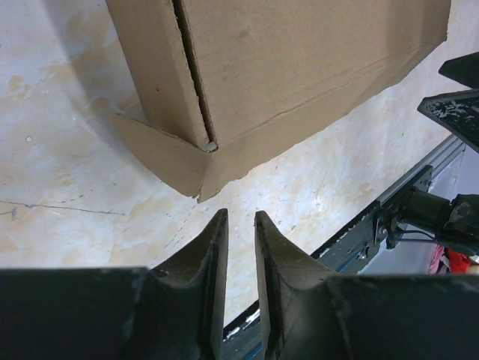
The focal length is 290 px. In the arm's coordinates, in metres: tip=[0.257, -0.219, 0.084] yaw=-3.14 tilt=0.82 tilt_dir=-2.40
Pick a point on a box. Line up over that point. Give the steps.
Box: pixel (299, 60)
Going straight down, the gripper lands at: (178, 177)
Offset right in the image ≈ 0.039 m
Offset up in the image ≈ 0.075 m
Image right, in the arm's axes = (cos(yaw), sin(yaw)) = (cos(-3.14), sin(-3.14)) = (-1.000, -0.002)
Image up, in the arm's axes = (-sin(yaw), cos(yaw)) = (0.002, -1.000)
Move = offset right × image right + offset up × image up = 0.039 × (-1.000, -0.002) + 0.075 × (0.002, -1.000) = (-0.039, -0.075) m
New position = tip + move = (0.257, -0.219) + (-0.039, -0.075) = (0.218, -0.294) m
Distance to move = √((-0.039)² + (-0.075)²) = 0.085 m
Lined up before the move (within 0.02 m)? 0.085 ≥ 0.02, so no
